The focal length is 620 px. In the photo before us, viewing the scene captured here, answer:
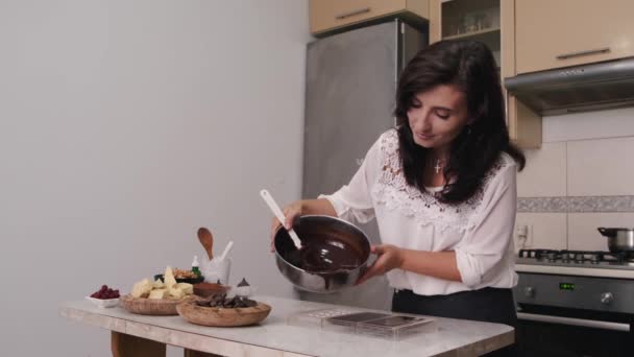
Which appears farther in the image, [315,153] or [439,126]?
[315,153]

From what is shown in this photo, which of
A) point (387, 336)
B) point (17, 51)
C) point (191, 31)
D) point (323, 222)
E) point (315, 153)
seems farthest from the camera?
point (315, 153)

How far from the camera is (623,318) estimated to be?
203cm

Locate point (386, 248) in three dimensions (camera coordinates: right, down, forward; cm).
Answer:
(14, 14, 123)

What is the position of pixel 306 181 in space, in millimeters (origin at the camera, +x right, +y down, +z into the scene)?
(-53, 13, 3006)

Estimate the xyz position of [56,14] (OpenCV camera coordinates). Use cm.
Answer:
(-87, -55, 208)

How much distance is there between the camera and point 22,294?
1965mm

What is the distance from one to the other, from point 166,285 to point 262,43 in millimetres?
1729

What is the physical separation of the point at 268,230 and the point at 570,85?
4.64 feet

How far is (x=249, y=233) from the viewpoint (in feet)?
8.98

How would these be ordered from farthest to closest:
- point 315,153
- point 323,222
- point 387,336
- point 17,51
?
point 315,153 → point 17,51 → point 323,222 → point 387,336

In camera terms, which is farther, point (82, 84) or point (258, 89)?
point (258, 89)

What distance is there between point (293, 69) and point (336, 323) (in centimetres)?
207

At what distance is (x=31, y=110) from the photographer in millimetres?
2008

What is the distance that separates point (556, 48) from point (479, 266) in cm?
144

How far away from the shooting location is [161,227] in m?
2.37

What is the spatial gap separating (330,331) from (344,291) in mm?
1751

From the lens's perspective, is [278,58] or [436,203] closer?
[436,203]

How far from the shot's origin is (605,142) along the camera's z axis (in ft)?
8.50

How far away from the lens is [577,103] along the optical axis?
8.55 ft

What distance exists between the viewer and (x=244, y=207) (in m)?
2.72

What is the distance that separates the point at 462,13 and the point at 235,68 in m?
1.09

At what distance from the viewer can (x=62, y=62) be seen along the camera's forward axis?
2090 millimetres
